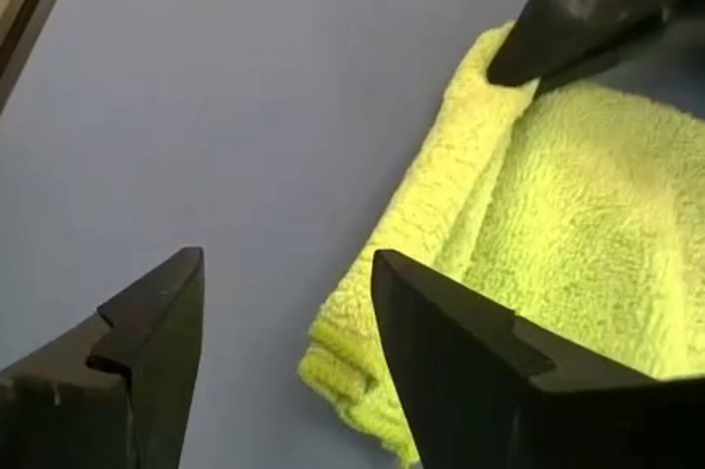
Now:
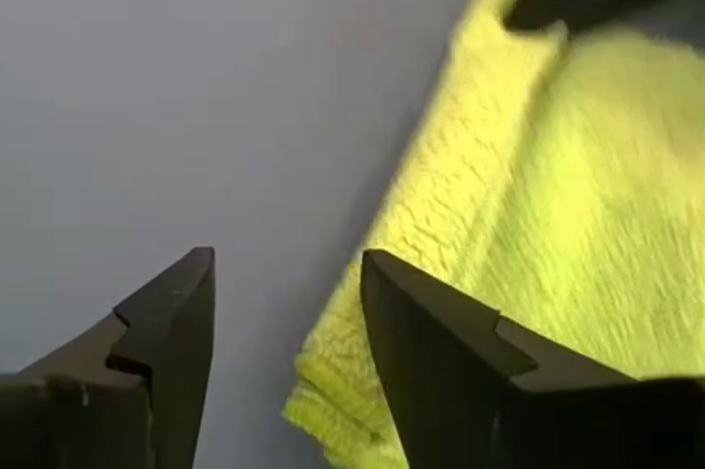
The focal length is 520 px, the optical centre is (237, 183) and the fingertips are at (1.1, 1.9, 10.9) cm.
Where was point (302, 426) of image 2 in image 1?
[313, 383]
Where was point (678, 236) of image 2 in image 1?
[633, 245]
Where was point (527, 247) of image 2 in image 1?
[504, 252]
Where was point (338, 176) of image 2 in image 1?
[350, 188]
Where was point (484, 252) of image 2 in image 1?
[468, 254]
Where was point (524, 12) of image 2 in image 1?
[497, 66]
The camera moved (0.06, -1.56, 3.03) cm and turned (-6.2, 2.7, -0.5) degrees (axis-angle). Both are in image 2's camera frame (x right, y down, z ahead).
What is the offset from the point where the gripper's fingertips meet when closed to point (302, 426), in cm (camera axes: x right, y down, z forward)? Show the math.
In image 1: (313, 383)
Lens distortion: small
Corrected for the turn = (313, 383) rotated by (6.2, -2.7, 0.5) degrees = (284, 320)
Parallax in y = 320 - 426 = -106 px
Pixels from centre = 320 - 183 = 137 px
Depth = (focal length · move down - pixels from centre · move ahead) / parallax = (520 · (-1.56) - 137 · 3.03) / (-106) = (-811.2 - 415.11) / (-106) = -1226.31 / (-106) = 11.6 cm
Right of the camera = (x - centre x) · depth / focal length = (302 - 237) · 11.6 / 520 = 1.4 cm
Down from the camera = (y - centre y) · depth / focal length = (426 - 183) · 11.6 / 520 = 5.4 cm
From the fingertips = (right, down, depth) - fingertips = (1.4, 5.4, 11.6) - (1.1, 1.9, 10.9) = (0.3, 3.5, 0.7) cm
Between the fingers? no
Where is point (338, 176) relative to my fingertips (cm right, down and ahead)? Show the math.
In image 1: (350, 188)
Lens distortion: small
Corrected for the turn = (350, 188) rotated by (6.2, -2.7, 0.5) degrees = (325, 133)
Parallax in y = 133 - 176 = -43 px
Pixels from centre = 133 - 183 = -50 px
Depth = (focal length · move down - pixels from centre · move ahead) / parallax = (520 · (-1.56) - (-50) · 3.03) / (-43) = (-811.2 - (-151.5)) / (-43) = -659.7 / (-43) = 15.3 cm
Right of the camera = (x - centre x) · depth / focal length = (338 - 237) · 15.3 / 520 = 3.0 cm
Down from the camera = (y - centre y) · depth / focal length = (176 - 183) · 15.3 / 520 = -0.2 cm
From the fingertips = (right, down, depth) - fingertips = (3.0, -0.2, 15.3) - (1.1, 1.9, 10.9) = (1.9, -2.1, 4.4) cm
Between the fingers? no
